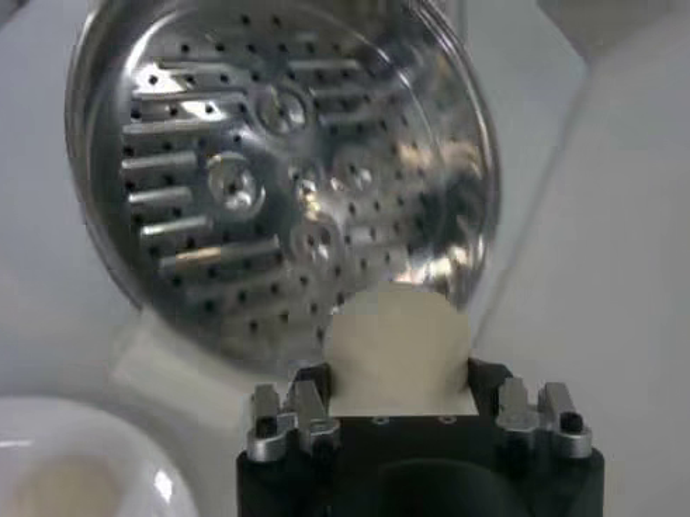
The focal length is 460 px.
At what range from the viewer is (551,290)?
56.6 cm

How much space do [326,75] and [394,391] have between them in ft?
0.924

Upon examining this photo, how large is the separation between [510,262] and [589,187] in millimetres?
147

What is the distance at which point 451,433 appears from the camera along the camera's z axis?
0.151 metres

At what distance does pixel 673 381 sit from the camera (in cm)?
38.3

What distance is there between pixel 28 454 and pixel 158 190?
260 millimetres

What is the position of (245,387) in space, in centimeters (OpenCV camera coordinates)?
(-6.1, 7.9, 28.9)

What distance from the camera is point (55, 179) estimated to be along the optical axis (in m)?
0.436

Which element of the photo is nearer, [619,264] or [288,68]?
[288,68]

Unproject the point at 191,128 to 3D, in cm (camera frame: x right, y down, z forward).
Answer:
(-10.9, -9.3, 34.2)

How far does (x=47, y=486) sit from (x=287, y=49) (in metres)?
0.417

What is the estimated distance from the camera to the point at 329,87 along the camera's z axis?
389 mm

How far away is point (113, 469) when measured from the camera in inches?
16.52

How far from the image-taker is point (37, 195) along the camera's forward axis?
429mm

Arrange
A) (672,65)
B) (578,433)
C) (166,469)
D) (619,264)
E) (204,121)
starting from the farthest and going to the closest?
1. (672,65)
2. (619,264)
3. (166,469)
4. (204,121)
5. (578,433)

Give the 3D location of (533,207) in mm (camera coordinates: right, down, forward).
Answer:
(285, -78, 680)

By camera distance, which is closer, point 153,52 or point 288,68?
point 153,52

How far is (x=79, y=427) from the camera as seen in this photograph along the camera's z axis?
1.331 ft

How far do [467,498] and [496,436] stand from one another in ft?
0.110

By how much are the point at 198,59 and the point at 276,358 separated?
0.744ft

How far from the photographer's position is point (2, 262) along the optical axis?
0.414m

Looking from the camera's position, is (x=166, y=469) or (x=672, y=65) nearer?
(x=166, y=469)

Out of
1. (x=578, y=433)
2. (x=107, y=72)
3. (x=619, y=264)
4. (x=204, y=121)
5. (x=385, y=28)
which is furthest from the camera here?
(x=619, y=264)
